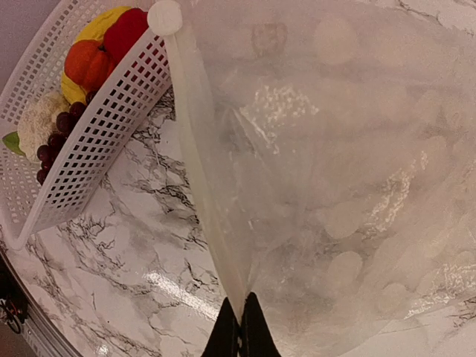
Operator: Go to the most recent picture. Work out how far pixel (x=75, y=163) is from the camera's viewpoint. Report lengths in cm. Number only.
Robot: 21.8
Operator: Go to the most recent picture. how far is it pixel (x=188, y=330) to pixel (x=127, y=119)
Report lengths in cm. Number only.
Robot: 23.7
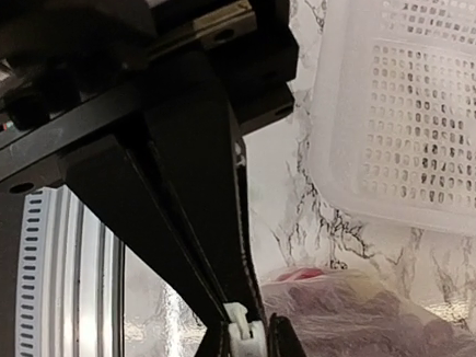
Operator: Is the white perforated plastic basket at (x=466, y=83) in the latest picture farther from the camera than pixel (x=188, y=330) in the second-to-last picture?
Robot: Yes
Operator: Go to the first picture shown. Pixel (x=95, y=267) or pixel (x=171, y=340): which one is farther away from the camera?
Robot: pixel (x=95, y=267)
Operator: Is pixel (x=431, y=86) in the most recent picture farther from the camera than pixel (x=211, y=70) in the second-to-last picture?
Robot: Yes
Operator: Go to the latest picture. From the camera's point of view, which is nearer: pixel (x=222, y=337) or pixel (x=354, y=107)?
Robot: pixel (x=222, y=337)
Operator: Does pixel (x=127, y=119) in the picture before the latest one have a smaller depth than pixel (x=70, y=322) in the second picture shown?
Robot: Yes
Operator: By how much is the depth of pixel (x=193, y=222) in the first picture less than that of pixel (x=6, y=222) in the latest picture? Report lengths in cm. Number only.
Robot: 13.7
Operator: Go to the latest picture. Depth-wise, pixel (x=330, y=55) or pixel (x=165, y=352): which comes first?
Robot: pixel (x=330, y=55)
